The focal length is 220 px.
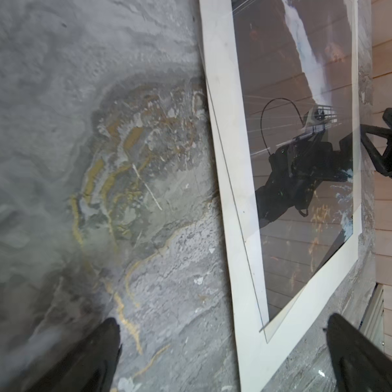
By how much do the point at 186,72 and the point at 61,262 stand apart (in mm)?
108

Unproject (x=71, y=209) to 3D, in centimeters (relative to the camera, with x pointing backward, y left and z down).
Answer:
(-9.7, 5.0, 0.5)

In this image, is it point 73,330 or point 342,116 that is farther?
point 342,116

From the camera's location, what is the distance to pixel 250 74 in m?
0.159

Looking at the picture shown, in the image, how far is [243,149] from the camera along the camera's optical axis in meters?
0.156

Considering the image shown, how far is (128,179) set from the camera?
11.0 cm

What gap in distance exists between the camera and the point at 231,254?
0.152 meters

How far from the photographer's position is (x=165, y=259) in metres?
0.123

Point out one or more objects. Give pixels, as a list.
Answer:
- clear sheet (257,288)

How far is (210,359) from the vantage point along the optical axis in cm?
14.5

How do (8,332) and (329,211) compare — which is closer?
(8,332)

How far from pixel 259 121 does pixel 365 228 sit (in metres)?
0.372

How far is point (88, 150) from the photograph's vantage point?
0.327 ft

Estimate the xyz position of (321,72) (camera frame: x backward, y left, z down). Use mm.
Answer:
(-234, -141, -129)

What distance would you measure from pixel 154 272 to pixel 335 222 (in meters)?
0.264

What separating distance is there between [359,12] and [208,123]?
1.215ft

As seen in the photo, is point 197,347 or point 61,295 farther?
point 197,347

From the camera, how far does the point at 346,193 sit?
30.0 centimetres
